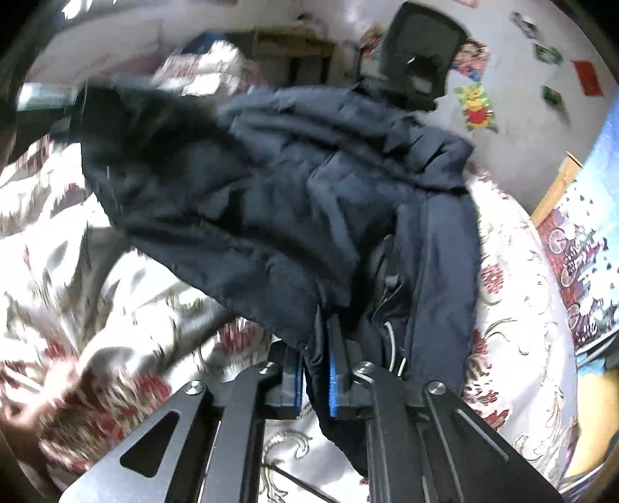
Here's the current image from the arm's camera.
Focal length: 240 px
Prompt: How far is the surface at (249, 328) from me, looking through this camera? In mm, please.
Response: 199

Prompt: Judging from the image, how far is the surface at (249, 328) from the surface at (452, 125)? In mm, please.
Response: 2120

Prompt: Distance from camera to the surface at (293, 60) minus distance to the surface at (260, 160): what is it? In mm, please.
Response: 1262

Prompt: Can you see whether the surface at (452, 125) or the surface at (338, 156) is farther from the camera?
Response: surface at (452, 125)

